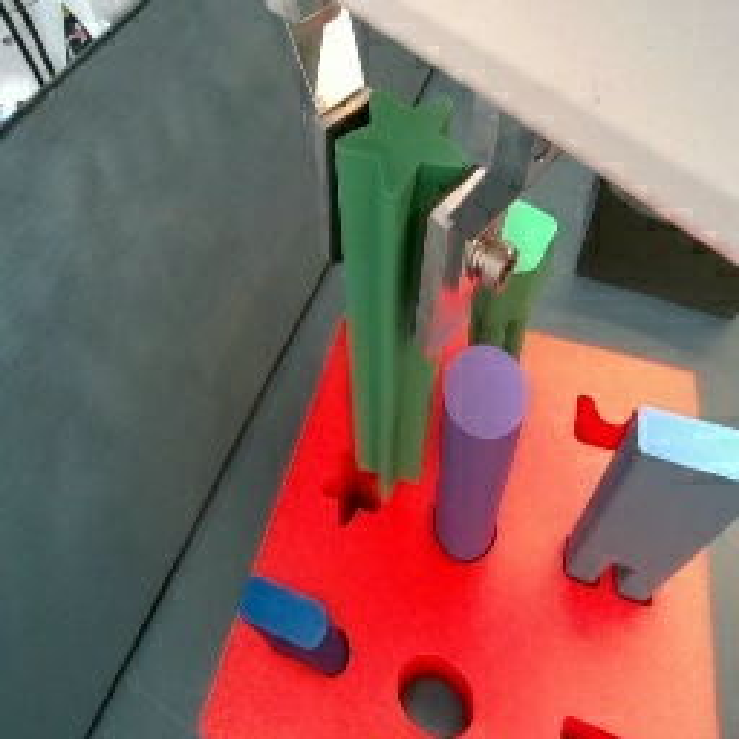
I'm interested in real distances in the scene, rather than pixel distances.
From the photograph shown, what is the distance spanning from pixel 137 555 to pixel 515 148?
29.6 cm

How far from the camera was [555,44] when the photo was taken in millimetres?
63

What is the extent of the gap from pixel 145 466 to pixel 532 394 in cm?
25.8

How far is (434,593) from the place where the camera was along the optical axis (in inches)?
9.39

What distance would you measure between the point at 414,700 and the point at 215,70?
0.377 m

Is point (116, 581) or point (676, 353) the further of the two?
point (676, 353)

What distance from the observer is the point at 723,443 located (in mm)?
154

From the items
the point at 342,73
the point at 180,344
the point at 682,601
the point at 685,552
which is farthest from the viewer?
the point at 180,344

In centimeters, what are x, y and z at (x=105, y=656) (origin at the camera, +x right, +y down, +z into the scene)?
(-15.9, 13.3, 27.8)

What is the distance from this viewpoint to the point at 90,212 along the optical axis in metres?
0.302

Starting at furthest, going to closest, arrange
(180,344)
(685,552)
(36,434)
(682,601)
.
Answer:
(180,344) → (36,434) → (682,601) → (685,552)

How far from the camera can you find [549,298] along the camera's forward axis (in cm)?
38.1

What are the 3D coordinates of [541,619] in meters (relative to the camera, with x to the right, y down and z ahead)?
(0.091, 0.094, 0.227)

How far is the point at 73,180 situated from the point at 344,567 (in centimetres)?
25.8

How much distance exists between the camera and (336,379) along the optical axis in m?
0.307

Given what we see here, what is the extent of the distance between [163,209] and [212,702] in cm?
25.0

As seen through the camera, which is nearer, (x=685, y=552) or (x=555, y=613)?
(x=685, y=552)

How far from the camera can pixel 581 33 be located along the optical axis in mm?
61

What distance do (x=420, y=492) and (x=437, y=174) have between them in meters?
0.171

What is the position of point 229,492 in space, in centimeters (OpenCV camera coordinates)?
(-9.7, 6.6, 33.3)

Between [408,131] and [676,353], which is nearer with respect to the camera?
[408,131]

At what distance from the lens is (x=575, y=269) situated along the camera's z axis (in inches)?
15.32

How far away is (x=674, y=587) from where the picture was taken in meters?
0.226
